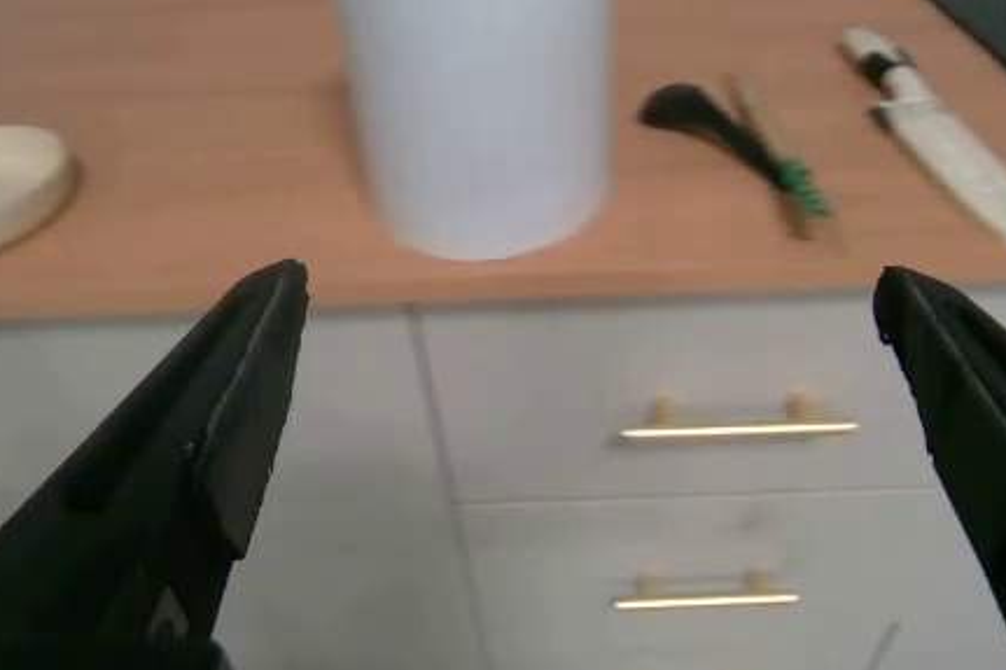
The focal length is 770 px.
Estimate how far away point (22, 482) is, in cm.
55.1
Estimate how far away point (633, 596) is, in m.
0.666
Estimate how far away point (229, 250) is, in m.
0.429
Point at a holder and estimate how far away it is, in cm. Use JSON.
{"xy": [465, 61], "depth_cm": 33.8}
